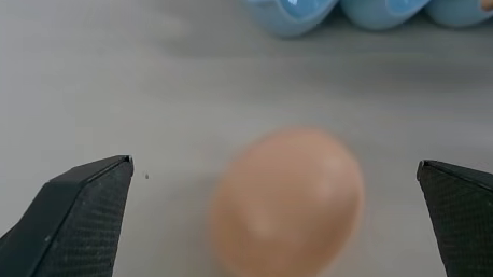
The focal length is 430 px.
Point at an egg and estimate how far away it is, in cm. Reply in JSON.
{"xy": [286, 204], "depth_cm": 11.2}
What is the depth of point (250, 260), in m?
0.111
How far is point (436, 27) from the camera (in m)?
0.214
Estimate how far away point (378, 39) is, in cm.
20.3
